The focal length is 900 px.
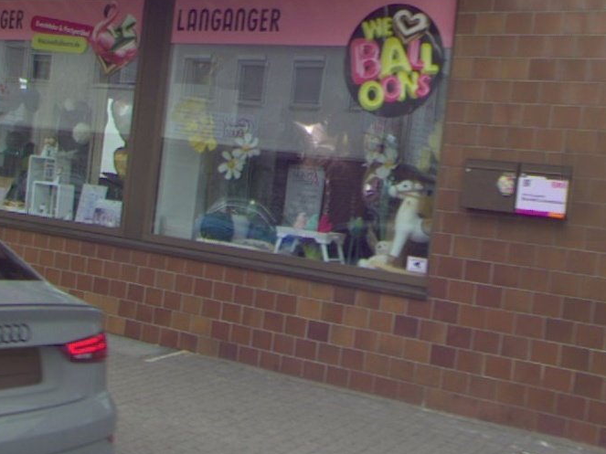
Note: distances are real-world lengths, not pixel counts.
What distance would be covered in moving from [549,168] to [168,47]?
352cm

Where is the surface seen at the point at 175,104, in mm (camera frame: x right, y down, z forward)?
(-1173, -1080, 8233)

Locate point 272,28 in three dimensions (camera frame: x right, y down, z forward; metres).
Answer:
(-0.24, -1.52, 7.16)

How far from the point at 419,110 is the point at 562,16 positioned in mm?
1193

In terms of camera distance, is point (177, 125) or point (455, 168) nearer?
point (455, 168)

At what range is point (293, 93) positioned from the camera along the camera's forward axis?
1533 centimetres

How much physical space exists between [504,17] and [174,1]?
2970 millimetres

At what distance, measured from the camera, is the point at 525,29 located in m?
6.01

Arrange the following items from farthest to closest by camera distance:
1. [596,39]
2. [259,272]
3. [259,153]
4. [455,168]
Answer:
[259,153] > [259,272] > [455,168] > [596,39]

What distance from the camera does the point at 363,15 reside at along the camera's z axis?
6.77m

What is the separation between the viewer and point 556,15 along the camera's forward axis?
591 centimetres

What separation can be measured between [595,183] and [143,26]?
4.14 metres

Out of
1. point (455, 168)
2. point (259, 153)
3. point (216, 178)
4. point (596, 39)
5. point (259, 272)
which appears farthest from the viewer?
point (216, 178)

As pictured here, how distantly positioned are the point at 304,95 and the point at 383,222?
8377 millimetres

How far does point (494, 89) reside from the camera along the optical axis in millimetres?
6070

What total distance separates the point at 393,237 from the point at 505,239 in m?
1.67

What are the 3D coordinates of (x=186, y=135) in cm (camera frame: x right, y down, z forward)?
(-104, -80, 812)

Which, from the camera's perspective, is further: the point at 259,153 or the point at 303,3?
the point at 259,153

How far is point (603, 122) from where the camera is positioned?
225 inches

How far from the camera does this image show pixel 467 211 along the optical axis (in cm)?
615

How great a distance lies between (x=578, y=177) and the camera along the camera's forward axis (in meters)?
5.68

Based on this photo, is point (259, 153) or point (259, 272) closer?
point (259, 272)

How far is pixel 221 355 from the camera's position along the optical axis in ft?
23.6
